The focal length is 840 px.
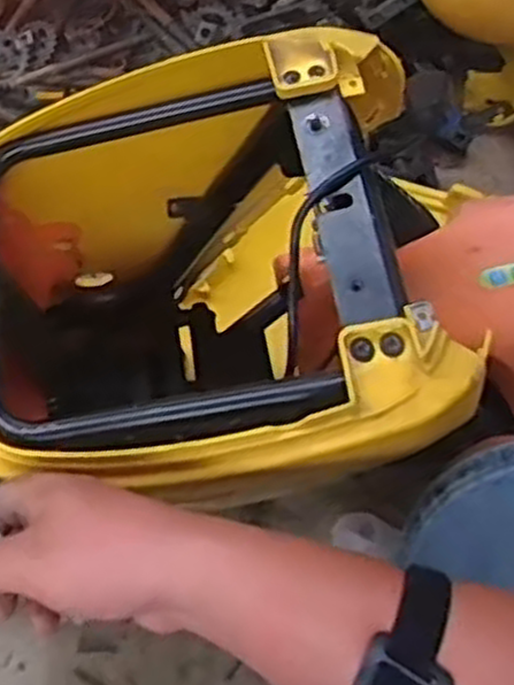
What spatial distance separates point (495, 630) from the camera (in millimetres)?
431

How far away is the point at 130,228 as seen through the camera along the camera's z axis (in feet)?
3.240

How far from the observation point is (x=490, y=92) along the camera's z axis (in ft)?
4.011

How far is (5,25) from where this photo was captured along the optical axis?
1.140 metres

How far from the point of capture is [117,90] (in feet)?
1.824

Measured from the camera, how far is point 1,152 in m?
0.558

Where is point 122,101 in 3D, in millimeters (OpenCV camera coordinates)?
(-93, -168, 559)

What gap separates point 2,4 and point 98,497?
96.6 cm

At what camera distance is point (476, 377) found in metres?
0.475

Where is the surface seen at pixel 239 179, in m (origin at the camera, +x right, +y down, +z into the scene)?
(-0.014, -0.135, 0.681)

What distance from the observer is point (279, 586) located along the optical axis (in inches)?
16.83

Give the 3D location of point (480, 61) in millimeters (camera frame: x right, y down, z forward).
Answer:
(316, -404, 1190)

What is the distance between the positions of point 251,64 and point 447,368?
0.222 m

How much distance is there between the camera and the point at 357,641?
1.388 feet

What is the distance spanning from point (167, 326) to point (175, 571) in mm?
455
